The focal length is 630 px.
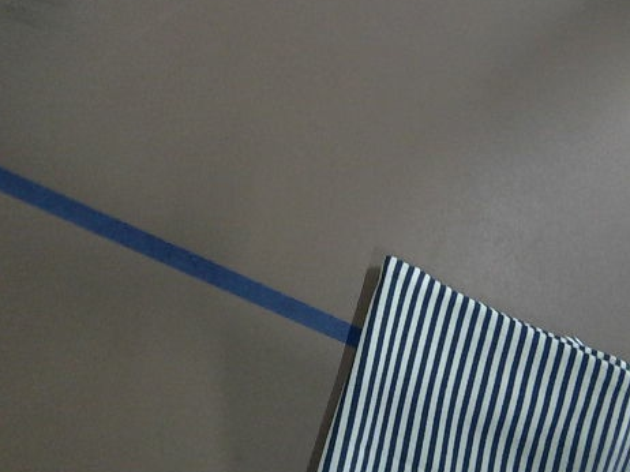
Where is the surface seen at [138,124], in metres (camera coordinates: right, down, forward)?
(-0.086, -0.055, 0.316)

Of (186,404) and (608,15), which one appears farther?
(608,15)

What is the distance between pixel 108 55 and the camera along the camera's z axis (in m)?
0.324

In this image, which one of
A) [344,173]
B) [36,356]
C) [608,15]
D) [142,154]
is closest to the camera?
[36,356]

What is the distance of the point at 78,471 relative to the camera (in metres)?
0.264

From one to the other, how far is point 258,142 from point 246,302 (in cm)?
8.4

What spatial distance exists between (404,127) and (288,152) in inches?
2.74

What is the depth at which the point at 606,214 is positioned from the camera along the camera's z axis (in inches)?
14.43

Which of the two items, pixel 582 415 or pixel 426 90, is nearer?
pixel 582 415

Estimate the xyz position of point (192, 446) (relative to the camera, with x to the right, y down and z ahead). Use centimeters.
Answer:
(-5.1, 8.9, 27.6)

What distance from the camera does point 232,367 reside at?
290 mm

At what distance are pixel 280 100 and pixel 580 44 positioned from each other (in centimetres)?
21.3

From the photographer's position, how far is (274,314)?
0.302m

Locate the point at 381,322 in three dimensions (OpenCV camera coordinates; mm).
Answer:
(32, 42, 310)

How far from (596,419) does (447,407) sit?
0.080 m

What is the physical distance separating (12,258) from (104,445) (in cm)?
8.9

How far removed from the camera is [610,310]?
34.7 cm

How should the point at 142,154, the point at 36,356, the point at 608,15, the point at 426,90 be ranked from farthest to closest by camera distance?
the point at 608,15 → the point at 426,90 → the point at 142,154 → the point at 36,356

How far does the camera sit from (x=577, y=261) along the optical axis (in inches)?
13.84

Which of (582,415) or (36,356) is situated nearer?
(36,356)

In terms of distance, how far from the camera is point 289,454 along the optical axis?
284 millimetres

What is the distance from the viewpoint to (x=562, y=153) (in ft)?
1.224

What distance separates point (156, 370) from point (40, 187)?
9.8cm
